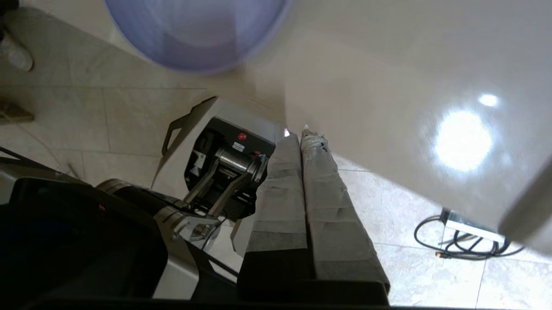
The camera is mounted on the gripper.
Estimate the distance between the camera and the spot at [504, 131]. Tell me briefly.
Maybe 223 millimetres.
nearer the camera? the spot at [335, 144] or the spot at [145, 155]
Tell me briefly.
The spot at [335, 144] is closer to the camera.
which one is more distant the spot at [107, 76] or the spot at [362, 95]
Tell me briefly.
I think the spot at [107, 76].
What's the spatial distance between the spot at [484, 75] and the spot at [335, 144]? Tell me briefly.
Around 130 millimetres, point to point.
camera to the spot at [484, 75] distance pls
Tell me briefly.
216 millimetres from the camera.
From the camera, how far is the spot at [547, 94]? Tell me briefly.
It's 210 millimetres away.
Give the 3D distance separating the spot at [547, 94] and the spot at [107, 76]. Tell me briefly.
Approximately 1648 millimetres.
